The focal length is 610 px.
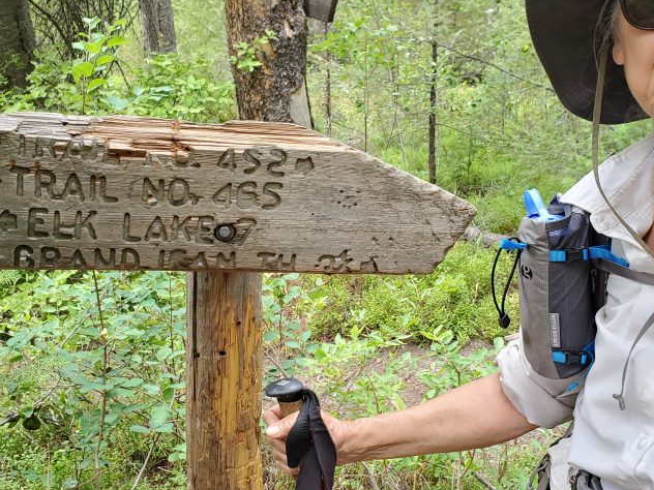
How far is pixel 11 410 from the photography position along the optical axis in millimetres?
2810

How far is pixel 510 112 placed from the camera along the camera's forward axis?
813 cm

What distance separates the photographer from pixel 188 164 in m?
1.26

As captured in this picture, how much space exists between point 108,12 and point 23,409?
6737 millimetres

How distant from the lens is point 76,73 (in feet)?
6.69

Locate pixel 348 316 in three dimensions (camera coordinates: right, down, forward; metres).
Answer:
(0.18, 0.59, 5.09)

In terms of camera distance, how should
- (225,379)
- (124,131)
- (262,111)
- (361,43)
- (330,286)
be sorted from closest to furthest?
(124,131)
(225,379)
(262,111)
(330,286)
(361,43)

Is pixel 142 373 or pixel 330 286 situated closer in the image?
pixel 142 373

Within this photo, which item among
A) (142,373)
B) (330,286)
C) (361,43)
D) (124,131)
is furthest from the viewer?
(361,43)

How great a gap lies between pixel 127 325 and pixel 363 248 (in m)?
1.65

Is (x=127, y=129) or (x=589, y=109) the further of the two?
(x=589, y=109)

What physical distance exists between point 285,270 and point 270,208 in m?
0.15

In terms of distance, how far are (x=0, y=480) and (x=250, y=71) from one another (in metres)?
2.91

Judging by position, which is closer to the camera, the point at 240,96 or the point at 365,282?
the point at 240,96

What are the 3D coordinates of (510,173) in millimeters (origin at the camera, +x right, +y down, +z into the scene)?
(2516, -986, 8261)

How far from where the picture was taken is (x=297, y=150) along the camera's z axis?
127 centimetres

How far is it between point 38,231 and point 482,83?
8637 millimetres

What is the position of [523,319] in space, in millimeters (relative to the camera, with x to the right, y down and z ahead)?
(476, 181, 1471)

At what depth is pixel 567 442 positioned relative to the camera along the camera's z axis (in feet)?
5.06

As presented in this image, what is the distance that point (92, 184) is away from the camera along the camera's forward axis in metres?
1.27

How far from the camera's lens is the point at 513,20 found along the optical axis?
24.7 feet

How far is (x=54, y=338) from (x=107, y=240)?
1.77m

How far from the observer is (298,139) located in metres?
1.36
